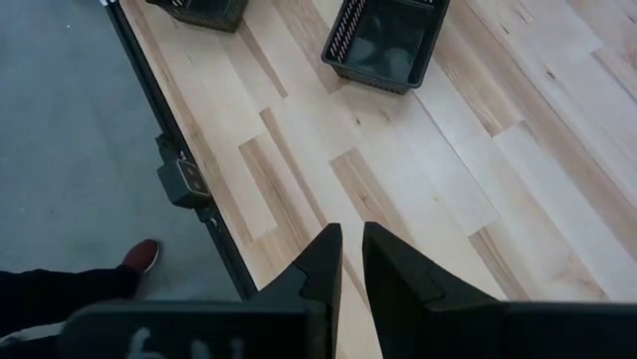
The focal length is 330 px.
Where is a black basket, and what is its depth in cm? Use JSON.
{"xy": [385, 30], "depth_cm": 40.8}
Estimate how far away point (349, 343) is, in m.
0.342
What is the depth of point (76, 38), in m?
1.511
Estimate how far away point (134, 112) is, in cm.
139.9
